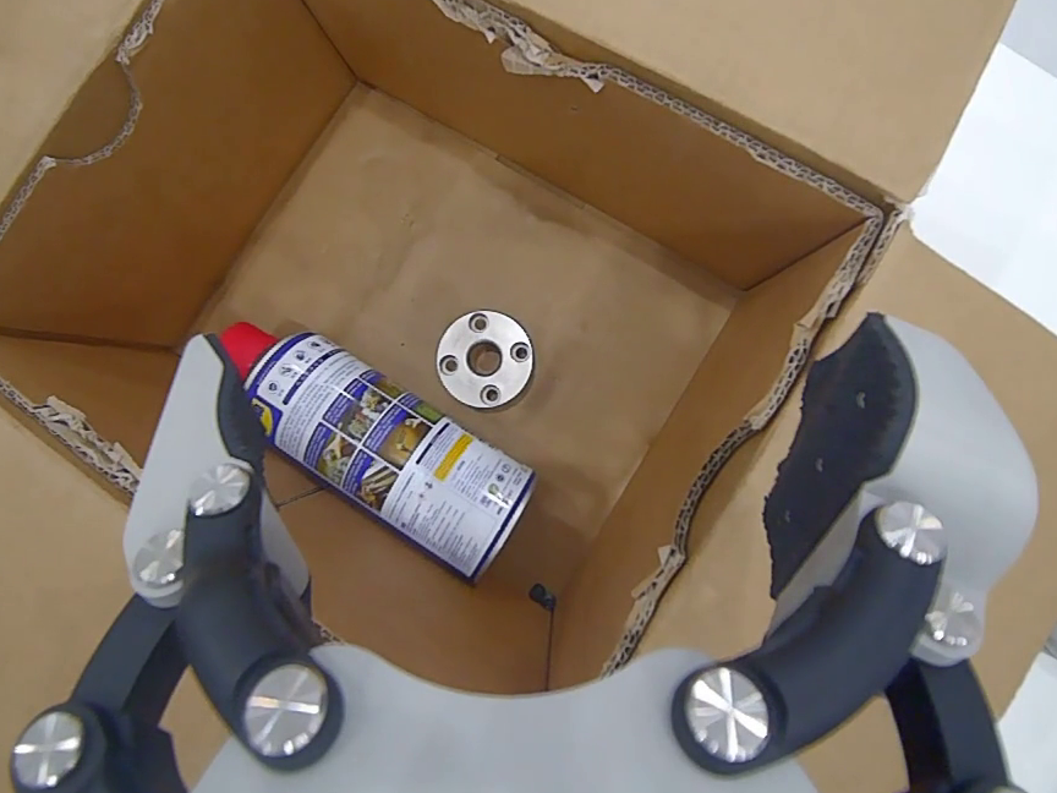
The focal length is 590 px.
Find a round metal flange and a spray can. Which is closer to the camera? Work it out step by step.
Round metal flange: pixel (485, 360), depth ≈ 35.2 cm
Spray can: pixel (360, 432), depth ≈ 29.3 cm
Compare the depths: 29.3 < 35.2
Closer to the camera: spray can
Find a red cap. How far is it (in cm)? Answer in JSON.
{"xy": [251, 343], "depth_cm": 32.3}
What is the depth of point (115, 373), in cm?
28.9
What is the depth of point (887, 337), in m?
0.088
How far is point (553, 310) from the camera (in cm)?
35.8
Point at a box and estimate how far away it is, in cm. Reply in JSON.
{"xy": [538, 23], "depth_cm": 22.1}
